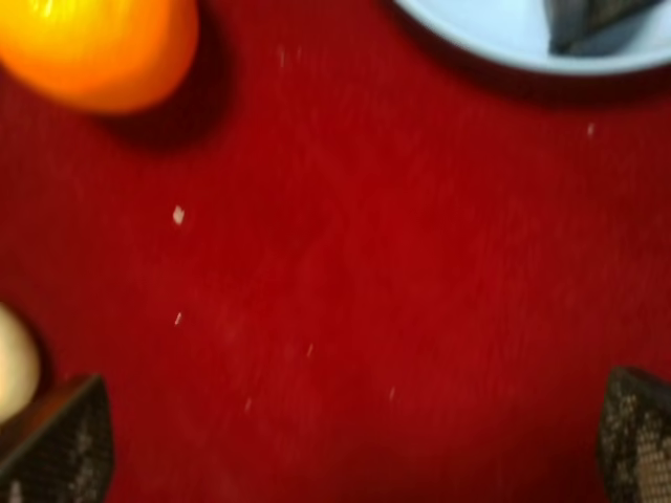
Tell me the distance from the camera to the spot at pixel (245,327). I'd say 299 mm.
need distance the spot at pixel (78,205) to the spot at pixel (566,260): Looks like 222 mm.
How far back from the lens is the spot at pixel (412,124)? It's 280 mm away.
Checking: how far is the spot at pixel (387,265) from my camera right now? Around 292 mm.
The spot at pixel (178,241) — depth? Approximately 292 mm.
